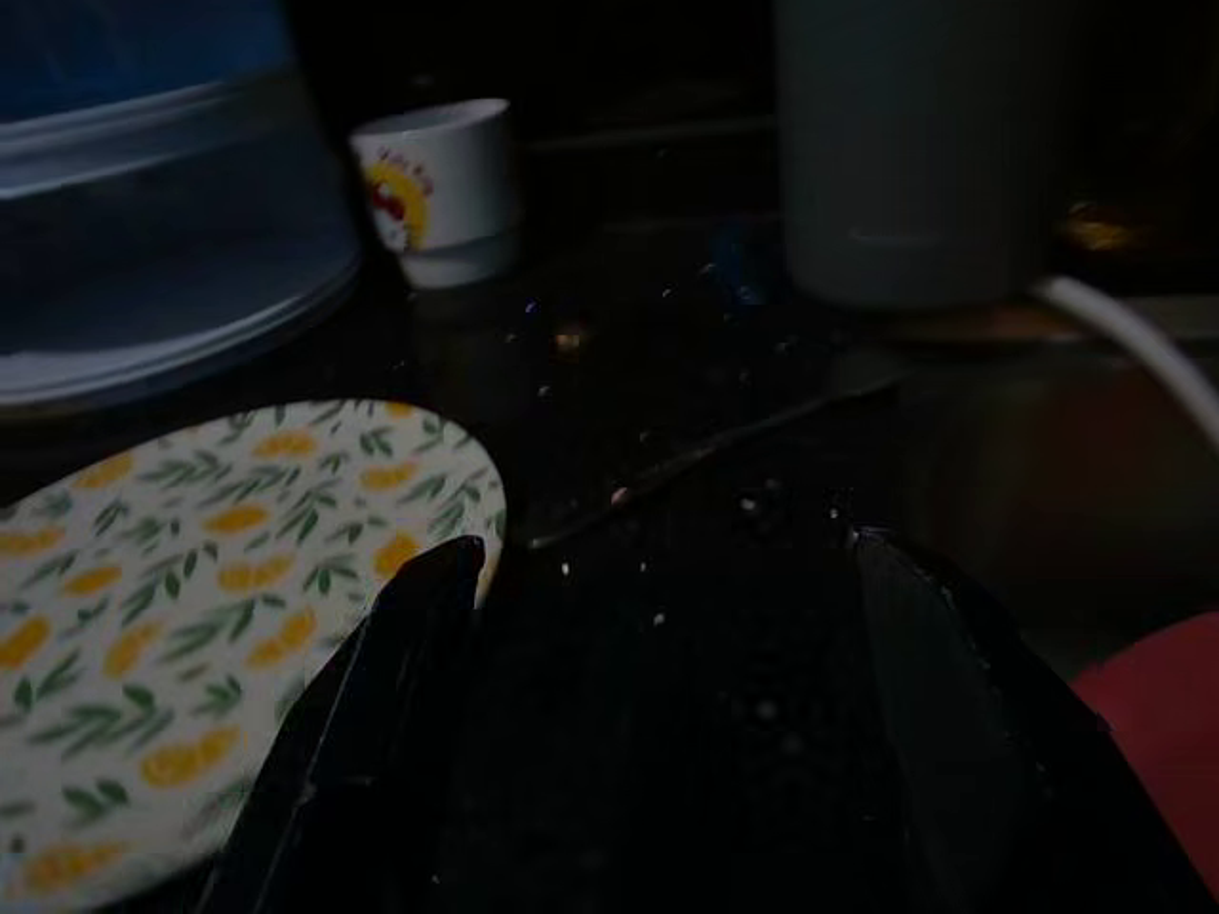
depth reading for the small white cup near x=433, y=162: 0.383 m
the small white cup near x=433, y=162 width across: 0.077 m
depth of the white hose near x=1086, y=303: 0.314 m
